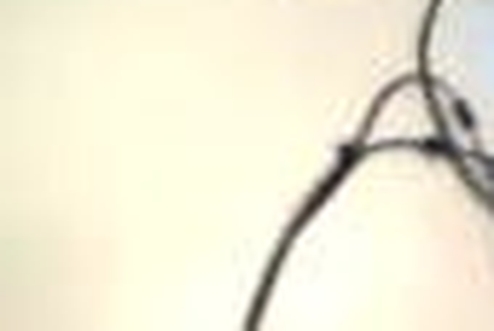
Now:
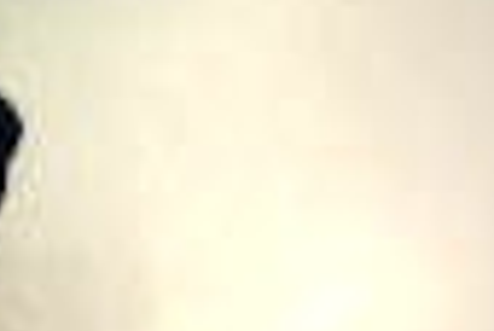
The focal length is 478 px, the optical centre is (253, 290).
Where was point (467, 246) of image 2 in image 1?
[79, 307]
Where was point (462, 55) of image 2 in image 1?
[77, 193]
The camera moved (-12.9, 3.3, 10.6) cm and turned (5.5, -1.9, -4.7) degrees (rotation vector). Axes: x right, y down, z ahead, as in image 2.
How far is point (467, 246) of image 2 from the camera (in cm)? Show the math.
In image 1: (79, 307)
Lens distortion: too large to triangulate
Estimated depth ~ 11.0 cm
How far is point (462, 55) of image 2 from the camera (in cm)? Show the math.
In image 1: (77, 193)
Lens distortion: too large to triangulate
Estimated depth ~ 11.2 cm
